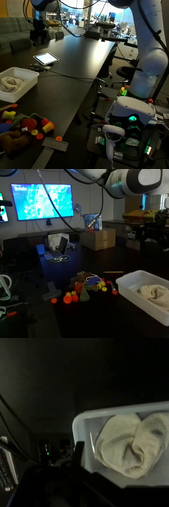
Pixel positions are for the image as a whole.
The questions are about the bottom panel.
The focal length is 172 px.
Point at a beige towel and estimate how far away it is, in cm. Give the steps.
Pixel: (119, 441)
Edges: (105, 423), (162, 452)
Size in the image = sqrt((162 - 105)^2 + (452 - 423)^2) = 64 px
Actual size ≈ 21.2 cm
Depth = focal length * actual size / size in the image = 172 * 21.2 / 64 = 57.0 cm
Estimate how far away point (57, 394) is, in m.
0.508
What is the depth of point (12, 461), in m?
0.579
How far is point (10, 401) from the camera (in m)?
0.512
